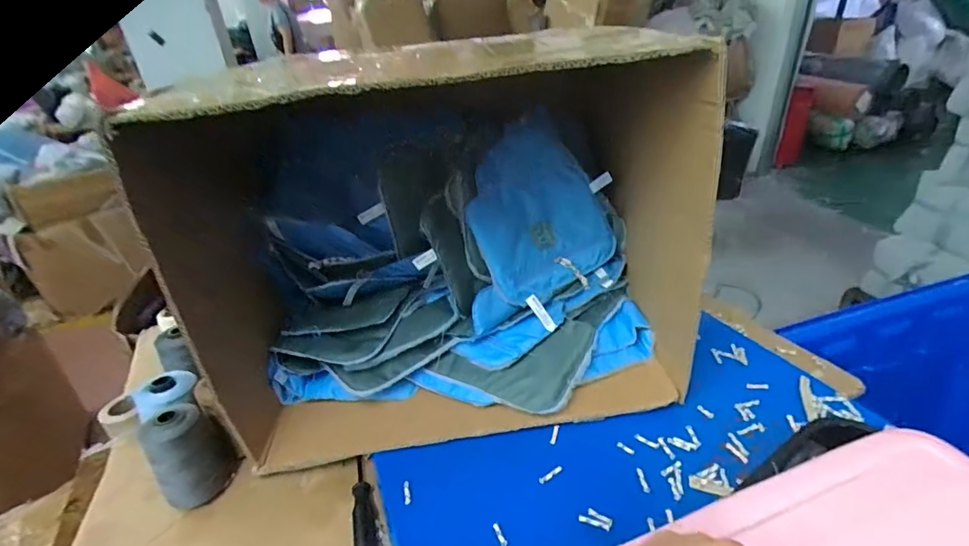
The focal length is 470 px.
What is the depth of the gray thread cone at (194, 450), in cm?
55.0
